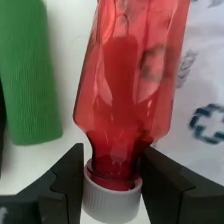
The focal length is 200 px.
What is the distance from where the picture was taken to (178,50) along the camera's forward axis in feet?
0.281

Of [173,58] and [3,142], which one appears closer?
[173,58]

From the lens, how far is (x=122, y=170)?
84 millimetres

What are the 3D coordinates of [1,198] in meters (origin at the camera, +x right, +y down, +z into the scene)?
(-0.020, 0.015, 0.033)

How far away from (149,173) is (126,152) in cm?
1.3

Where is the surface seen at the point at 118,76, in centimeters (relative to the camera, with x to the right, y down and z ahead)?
(0.2, -1.4, 7.9)

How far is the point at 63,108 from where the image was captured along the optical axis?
0.170 metres

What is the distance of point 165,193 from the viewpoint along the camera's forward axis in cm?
7.2

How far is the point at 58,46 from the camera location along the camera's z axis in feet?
0.543

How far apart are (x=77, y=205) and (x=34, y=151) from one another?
11.2 centimetres

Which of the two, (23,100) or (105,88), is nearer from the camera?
(105,88)

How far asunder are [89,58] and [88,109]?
21mm

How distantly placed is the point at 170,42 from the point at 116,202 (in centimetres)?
6.6

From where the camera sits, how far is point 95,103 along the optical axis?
0.267ft

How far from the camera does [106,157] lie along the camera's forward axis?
0.275ft

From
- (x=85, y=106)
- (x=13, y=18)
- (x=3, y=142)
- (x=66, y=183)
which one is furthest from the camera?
(x=3, y=142)

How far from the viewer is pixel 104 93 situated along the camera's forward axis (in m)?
0.080
